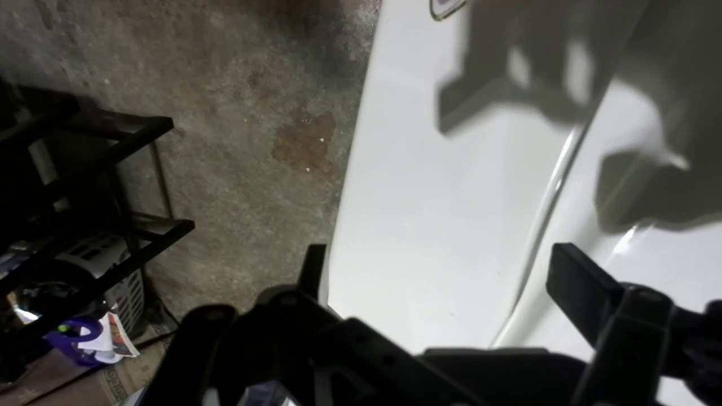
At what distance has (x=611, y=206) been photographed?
0.183 metres

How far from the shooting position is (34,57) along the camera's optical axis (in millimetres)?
1354

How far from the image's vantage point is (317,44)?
1.080 meters

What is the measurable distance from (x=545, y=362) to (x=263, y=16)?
1158 mm

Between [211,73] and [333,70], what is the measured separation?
0.377m

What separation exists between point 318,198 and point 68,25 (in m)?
0.916

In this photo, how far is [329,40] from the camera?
41.92 inches

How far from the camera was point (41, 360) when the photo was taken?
5.620ft

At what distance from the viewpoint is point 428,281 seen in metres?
0.262

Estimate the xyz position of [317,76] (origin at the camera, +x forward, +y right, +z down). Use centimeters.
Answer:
(113.0, -12.8, -35.3)

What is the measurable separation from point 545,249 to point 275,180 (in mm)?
1229

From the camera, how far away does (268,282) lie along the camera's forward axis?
1679 millimetres

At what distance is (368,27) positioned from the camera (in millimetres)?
1022

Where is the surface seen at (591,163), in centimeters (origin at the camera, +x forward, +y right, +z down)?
(17.8, 9.8, -1.8)

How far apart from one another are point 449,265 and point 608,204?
9.3 centimetres

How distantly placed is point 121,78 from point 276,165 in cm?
55.1

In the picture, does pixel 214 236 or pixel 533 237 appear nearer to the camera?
pixel 533 237

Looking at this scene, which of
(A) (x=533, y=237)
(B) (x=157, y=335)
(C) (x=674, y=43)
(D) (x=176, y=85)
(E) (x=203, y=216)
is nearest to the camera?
(C) (x=674, y=43)

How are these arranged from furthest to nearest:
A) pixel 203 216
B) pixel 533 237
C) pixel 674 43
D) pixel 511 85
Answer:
pixel 203 216 → pixel 533 237 → pixel 511 85 → pixel 674 43

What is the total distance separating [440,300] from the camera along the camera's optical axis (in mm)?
263

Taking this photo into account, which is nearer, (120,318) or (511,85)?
(511,85)

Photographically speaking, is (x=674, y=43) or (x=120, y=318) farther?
(x=120, y=318)

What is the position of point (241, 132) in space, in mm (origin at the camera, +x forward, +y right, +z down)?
(1296, -383, -230)
